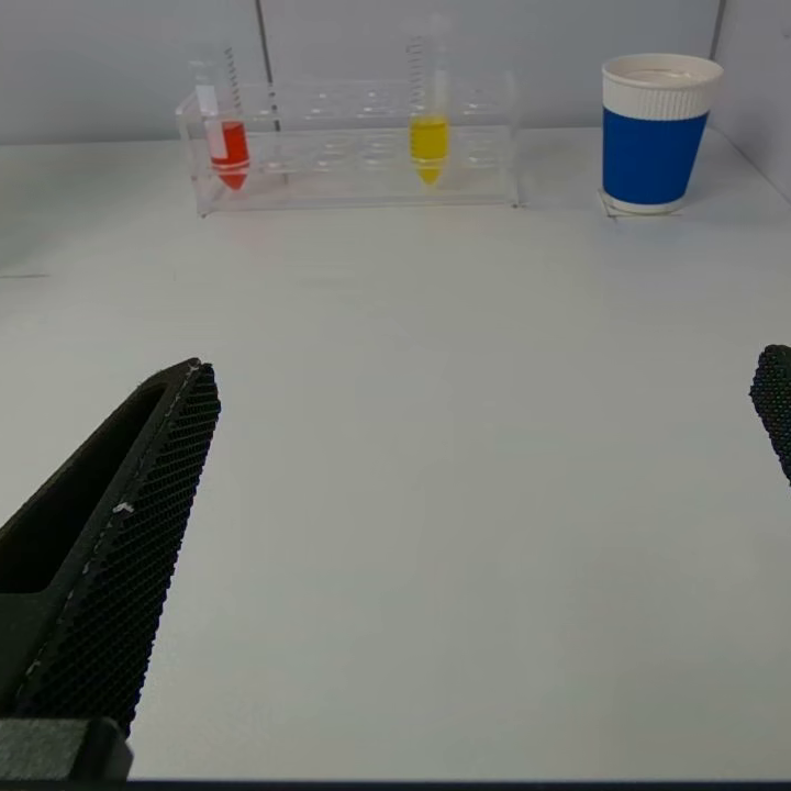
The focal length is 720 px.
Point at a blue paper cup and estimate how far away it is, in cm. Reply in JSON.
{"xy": [657, 86], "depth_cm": 44.0}
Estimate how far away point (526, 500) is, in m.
0.292
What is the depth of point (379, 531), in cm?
28.2
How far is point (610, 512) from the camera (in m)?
0.285
